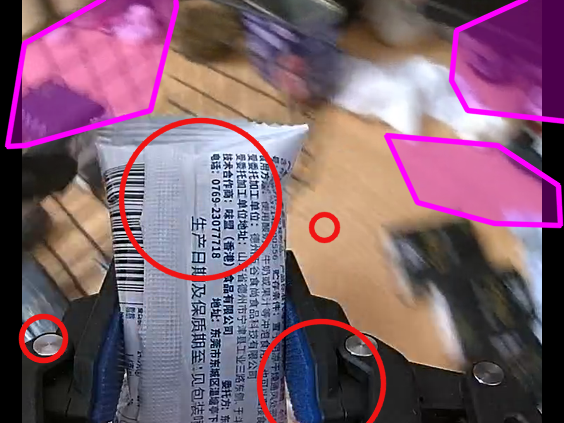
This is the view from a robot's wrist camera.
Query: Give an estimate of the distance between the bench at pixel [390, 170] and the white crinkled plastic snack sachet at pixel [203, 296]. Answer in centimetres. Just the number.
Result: 25.9
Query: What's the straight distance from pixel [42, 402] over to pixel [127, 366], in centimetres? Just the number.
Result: 3.0
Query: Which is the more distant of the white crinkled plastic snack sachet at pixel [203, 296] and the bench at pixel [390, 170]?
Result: bench
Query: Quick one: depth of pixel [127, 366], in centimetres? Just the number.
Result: 9.0
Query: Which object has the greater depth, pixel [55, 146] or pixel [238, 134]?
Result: pixel [55, 146]
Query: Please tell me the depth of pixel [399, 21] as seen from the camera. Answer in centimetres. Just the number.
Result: 40.1
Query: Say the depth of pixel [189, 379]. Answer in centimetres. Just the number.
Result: 9.2
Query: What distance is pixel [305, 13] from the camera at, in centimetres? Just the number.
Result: 33.8
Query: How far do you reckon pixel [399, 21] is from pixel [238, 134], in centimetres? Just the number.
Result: 37.0
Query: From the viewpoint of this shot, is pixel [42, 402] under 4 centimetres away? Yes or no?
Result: no
